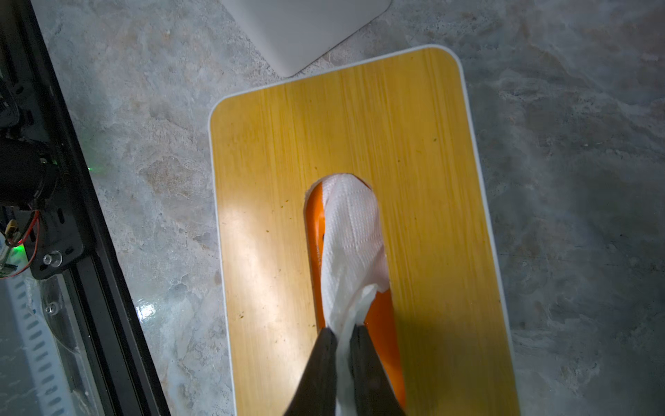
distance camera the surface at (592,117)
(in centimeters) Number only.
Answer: 17.5
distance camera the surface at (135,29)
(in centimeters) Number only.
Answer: 24.9
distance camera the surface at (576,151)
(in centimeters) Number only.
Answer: 17.6
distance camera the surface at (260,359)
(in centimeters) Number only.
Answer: 11.1
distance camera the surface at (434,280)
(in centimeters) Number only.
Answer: 10.0
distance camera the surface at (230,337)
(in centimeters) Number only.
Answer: 11.4
